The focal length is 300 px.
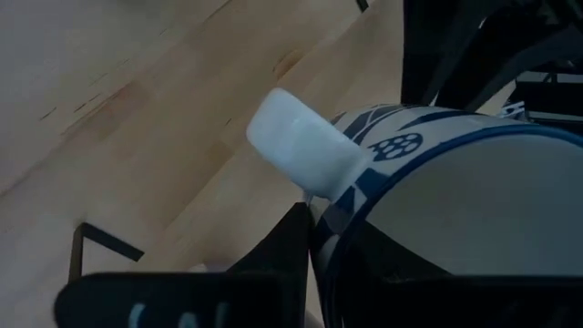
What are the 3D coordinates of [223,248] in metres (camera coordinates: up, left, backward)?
(-0.051, 0.044, -0.185)

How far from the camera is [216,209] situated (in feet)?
0.57

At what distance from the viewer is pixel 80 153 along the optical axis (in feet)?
0.82

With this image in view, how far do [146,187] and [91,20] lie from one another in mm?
148

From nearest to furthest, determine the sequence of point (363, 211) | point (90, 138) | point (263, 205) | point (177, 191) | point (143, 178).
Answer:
1. point (363, 211)
2. point (263, 205)
3. point (90, 138)
4. point (143, 178)
5. point (177, 191)

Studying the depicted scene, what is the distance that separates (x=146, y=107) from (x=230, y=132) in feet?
0.28

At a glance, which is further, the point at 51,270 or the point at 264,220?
the point at 51,270

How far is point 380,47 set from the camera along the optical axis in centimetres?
21.2

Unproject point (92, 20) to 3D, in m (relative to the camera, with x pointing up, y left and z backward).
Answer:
(0.116, 0.159, -0.230)

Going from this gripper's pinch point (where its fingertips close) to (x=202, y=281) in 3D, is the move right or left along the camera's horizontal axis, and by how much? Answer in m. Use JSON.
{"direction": "left", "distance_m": 0.021}

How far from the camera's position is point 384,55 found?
0.712 feet

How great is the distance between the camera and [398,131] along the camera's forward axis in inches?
3.17

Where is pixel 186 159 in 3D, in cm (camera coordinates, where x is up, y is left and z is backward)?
(0.8, 11.1, -30.3)

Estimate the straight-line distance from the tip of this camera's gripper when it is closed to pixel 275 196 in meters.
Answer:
0.09

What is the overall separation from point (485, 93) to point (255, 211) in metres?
0.15

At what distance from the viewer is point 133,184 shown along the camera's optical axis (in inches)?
11.09

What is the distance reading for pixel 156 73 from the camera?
0.872ft

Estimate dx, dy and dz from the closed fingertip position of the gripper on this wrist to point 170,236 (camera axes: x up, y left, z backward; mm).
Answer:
(-20, 79, -56)

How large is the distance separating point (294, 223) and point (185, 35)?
0.25 meters

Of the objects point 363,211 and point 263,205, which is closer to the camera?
point 363,211

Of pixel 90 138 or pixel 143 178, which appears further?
pixel 143 178

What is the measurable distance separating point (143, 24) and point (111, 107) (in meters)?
0.08

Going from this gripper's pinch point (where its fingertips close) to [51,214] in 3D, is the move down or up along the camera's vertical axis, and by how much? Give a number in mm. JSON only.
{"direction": "down", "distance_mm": 22}

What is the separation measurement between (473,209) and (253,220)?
0.421ft

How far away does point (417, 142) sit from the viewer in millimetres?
71

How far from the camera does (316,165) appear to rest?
0.257 feet

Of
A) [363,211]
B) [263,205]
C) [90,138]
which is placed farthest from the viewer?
[90,138]
